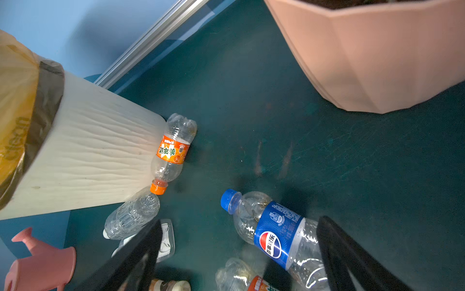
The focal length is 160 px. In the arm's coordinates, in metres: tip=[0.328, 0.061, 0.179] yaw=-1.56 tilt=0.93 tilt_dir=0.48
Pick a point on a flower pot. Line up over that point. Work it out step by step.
Flower pot: pixel (378, 56)
Spot straight below the gripper: (287, 207)
Offset right in the picture ≈ 0.087 m
Offset up in the picture ≈ 0.083 m
Picture right, in the arm's axes = (cos(yaw), sin(yaw)) = (cos(-1.56), sin(-1.56)) = (0.011, -1.000)
Picture up, in the arm's axes = (-sin(yaw), cos(yaw)) = (1.000, 0.011)
Move = offset right × picture right + offset up × picture up = 0.087 × (0.011, -1.000) + 0.083 × (1.000, 0.011) = (0.084, -0.086) m
Target = tip + move = (0.328, 0.061) + (0.084, -0.086) = (0.412, -0.025) m
Distance to move = √(0.084² + (-0.086)²) = 0.120 m
Lined up to begin with (within 0.02 m)? 0.120 ≥ 0.02, so no
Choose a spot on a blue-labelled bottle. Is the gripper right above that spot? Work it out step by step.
Blue-labelled bottle: pixel (270, 226)
Spot straight below the gripper: (287, 207)
Offset right in the picture ≈ -0.017 m
Offset up in the picture ≈ -0.018 m
Picture right, in the arm's axes = (cos(yaw), sin(yaw)) = (cos(-1.56), sin(-1.56)) = (0.011, -1.000)
Picture up, in the arm's axes = (-sin(yaw), cos(yaw)) = (1.000, 0.011)
Move = offset right × picture right + offset up × picture up = -0.017 × (0.011, -1.000) + (-0.018) × (1.000, 0.011) = (-0.018, 0.017) m
Target = tip + move = (0.328, 0.061) + (-0.018, 0.017) = (0.310, 0.078) m
Distance to move = √((-0.018)² + 0.017²) = 0.025 m
Lined up (within 0.02 m)? 0.025 ≥ 0.02, so no
